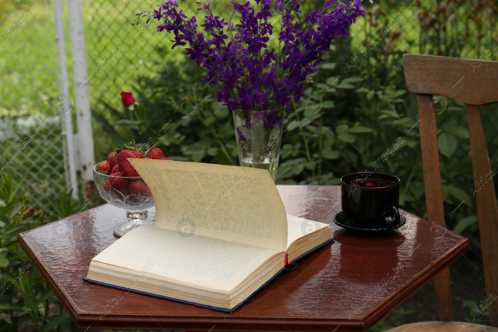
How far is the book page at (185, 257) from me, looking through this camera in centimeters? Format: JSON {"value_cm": 96.2}
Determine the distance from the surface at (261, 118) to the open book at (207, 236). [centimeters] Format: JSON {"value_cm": 20.7}
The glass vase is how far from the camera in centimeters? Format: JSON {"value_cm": 111.8}
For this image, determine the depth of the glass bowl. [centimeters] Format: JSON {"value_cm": 108.9}
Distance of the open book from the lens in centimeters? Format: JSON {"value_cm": 102.1}
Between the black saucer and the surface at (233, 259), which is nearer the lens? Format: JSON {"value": "surface at (233, 259)"}
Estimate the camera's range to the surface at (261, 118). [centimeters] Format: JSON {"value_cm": 109.9}
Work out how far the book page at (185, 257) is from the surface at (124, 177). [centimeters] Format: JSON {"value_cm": 17.7}
